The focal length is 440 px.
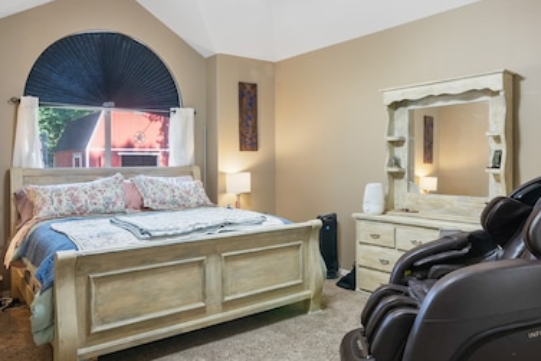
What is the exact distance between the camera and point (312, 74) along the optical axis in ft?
15.9

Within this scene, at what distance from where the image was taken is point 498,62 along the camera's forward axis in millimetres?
3317

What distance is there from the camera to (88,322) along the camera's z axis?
2464 millimetres

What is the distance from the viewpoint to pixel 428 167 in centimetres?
384

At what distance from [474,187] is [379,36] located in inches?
66.1

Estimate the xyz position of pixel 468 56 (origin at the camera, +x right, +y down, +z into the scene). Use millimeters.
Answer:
(1616, -1017, 3504)

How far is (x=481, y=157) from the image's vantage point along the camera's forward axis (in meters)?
3.45

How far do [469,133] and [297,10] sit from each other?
2142 mm

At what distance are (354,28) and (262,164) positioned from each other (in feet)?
6.40

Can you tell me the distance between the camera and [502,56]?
3.28 m

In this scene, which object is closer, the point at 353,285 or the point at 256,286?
the point at 256,286

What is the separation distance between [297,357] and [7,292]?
8.99 ft

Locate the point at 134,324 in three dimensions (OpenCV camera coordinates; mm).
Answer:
(-780, 815, 2604)

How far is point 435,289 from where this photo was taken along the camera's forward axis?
1958mm

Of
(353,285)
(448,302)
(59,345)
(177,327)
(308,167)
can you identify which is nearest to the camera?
(448,302)

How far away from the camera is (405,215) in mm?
3764

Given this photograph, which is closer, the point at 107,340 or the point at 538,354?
the point at 538,354

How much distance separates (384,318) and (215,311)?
4.01ft

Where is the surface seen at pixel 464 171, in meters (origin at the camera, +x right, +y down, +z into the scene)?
(1.57, -0.08, 3.57)

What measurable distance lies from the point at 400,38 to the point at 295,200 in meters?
2.19

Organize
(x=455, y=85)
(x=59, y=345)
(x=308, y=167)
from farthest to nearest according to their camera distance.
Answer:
(x=308, y=167) > (x=455, y=85) > (x=59, y=345)

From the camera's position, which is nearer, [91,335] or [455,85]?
[91,335]

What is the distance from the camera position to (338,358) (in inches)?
106
